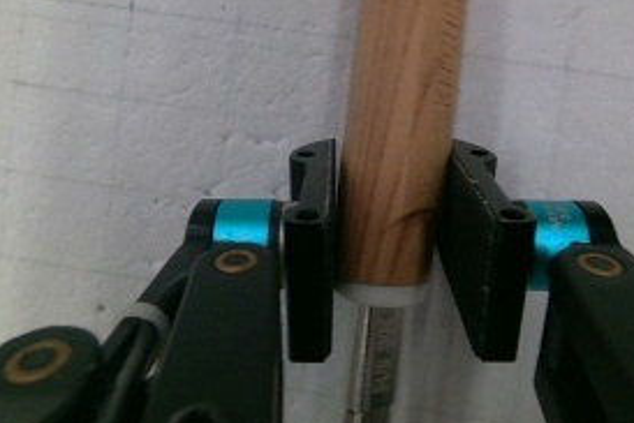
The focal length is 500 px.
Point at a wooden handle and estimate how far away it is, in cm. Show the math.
Position in the image: (413, 5)
Edges: (352, 75), (457, 88)
Size in the image = sqrt((457 - 352)^2 + (88 - 75)^2) = 106 px
True size: about 1.8 cm
Distance = focal length * true size / size in the image = 500 * 1.8 / 106 = 8.5 cm
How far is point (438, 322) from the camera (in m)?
0.110
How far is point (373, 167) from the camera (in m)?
0.079
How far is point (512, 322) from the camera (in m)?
0.069
